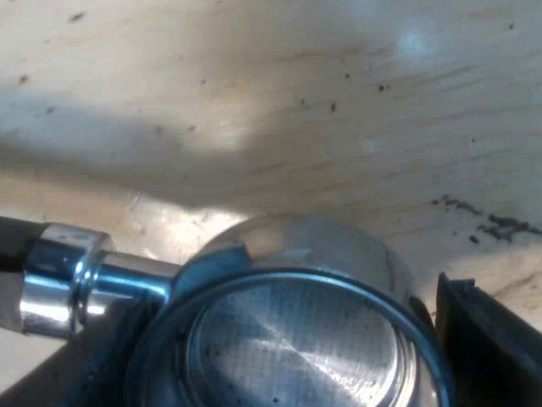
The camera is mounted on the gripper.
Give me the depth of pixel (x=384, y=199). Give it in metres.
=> 0.14 metres
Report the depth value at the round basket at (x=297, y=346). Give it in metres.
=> 0.12 metres
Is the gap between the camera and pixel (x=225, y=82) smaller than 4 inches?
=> no
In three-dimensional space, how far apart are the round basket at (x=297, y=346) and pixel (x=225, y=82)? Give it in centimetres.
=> 7 centimetres
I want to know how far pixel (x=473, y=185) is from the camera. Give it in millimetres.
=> 138 millimetres
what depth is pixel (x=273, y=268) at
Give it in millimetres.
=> 98 millimetres
